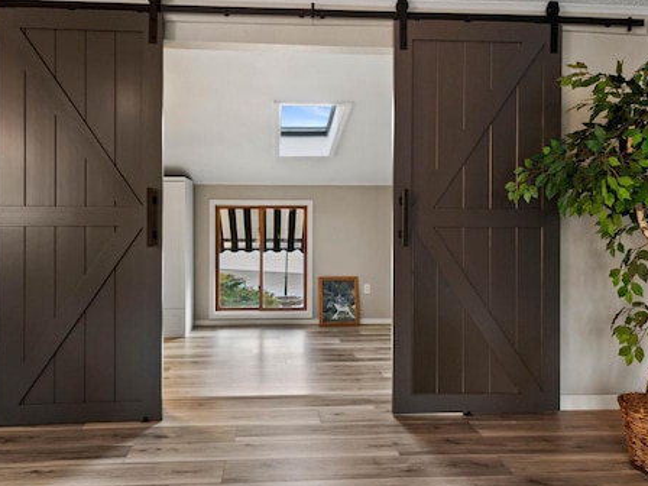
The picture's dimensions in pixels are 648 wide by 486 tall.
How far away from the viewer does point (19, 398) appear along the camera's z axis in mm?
2658

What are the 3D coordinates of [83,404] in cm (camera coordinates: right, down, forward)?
(-129, 86, 270)

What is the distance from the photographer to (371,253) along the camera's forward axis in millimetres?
6215

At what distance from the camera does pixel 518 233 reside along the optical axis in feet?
9.50

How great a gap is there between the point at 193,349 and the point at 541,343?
9.94 ft

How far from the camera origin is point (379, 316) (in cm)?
618

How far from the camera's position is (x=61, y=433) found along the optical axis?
257 cm

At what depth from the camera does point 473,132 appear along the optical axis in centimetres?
285

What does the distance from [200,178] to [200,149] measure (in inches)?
29.5

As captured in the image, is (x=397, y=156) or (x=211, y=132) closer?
(x=397, y=156)

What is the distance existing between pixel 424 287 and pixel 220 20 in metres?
1.88

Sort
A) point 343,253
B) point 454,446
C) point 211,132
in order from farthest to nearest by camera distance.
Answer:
point 343,253 → point 211,132 → point 454,446

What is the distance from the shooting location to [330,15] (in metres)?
2.77

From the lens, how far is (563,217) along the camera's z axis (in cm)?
292

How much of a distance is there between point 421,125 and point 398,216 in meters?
0.53

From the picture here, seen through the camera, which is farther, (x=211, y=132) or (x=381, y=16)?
(x=211, y=132)

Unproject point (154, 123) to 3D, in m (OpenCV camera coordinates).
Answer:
(-0.93, -0.65, 2.70)

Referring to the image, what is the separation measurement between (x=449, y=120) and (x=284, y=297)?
153 inches

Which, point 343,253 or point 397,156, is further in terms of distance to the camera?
point 343,253

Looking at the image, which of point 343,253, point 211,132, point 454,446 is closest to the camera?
point 454,446

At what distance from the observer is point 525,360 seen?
2.93 meters

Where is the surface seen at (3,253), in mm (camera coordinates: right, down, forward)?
(-1705, 56, 2628)

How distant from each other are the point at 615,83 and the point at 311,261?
4.26 m
